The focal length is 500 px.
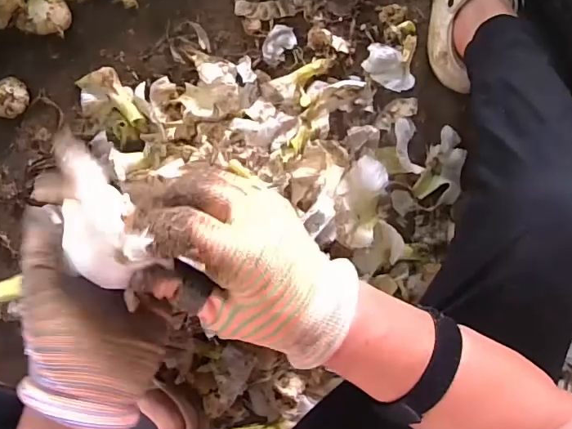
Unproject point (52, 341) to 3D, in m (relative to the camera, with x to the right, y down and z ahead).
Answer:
(-0.119, 0.071, 0.242)

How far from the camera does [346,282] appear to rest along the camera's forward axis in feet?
0.952

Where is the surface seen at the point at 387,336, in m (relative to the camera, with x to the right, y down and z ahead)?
(0.062, 0.071, 0.285)

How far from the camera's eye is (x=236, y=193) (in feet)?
0.820

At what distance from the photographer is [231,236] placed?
23.4 cm

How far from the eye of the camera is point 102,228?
24.2 cm

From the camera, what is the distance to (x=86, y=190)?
0.752ft

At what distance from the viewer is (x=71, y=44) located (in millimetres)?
581

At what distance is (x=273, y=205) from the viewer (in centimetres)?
27.4

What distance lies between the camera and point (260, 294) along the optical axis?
243 mm

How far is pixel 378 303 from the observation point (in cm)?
29.6

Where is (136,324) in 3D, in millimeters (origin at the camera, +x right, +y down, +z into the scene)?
(-83, 65, 278)
